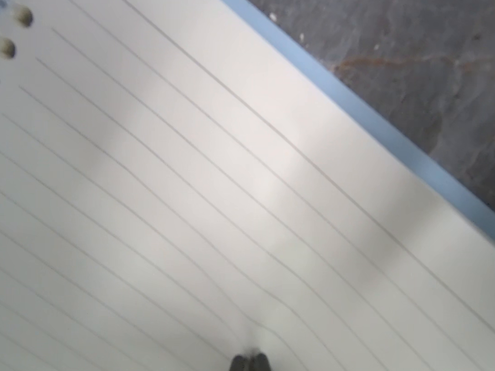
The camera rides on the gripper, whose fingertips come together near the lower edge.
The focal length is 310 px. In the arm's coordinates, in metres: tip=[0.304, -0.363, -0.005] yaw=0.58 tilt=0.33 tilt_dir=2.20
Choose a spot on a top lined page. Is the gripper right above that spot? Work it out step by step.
Top lined page: at (242, 153)
Spot straight below the gripper: (251, 363)
Error right in the picture ~ -0.003 m
Error up in the picture ~ 0.062 m
Picture right, in the arm's axes = (cos(yaw), sin(yaw)) = (cos(0.58), sin(0.58)) = (0.836, 0.548)
Picture up, in the arm's axes = (-sin(yaw), cos(yaw)) = (-0.548, 0.836)
Move = error right * picture right + error up * picture up = -0.003 * (0.836, 0.548) + 0.062 * (-0.548, 0.836) = (-0.036, 0.050) m
Target = tip + move = (0.304, -0.363) + (-0.036, 0.050) = (0.268, -0.313) m
Distance to move = sqrt((-0.036)**2 + 0.050**2) = 0.062 m
Lined up (within 0.02 m)? 0.062 >= 0.02, so no
